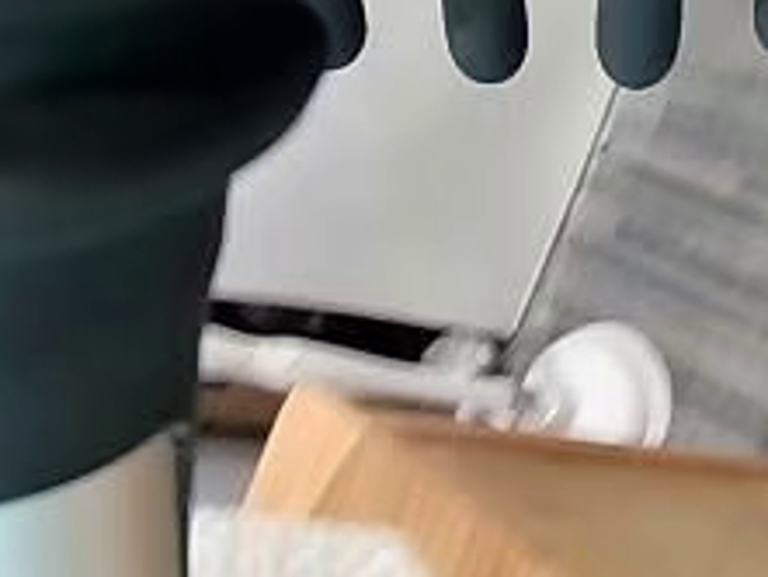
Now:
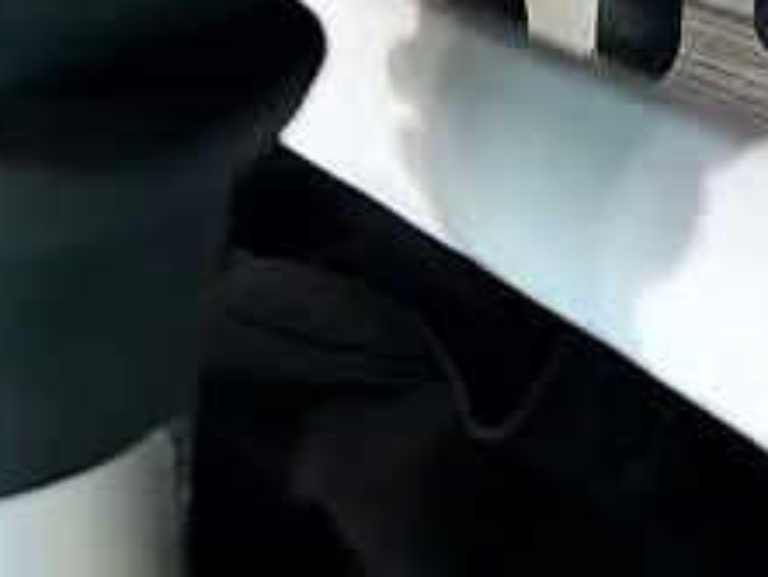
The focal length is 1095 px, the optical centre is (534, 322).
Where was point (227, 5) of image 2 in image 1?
on the gripper
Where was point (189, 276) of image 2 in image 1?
on the gripper
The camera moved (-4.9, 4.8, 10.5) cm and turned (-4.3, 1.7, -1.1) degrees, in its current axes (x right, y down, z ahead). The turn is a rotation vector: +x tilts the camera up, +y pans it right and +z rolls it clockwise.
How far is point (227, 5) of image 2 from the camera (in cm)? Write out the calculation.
Match in image 1: it moves with the camera, so can't triangulate
Depth by eye ≈ 5.9 cm
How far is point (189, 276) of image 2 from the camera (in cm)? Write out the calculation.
Match in image 1: it moves with the camera, so can't triangulate
Depth by eye ≈ 6.9 cm
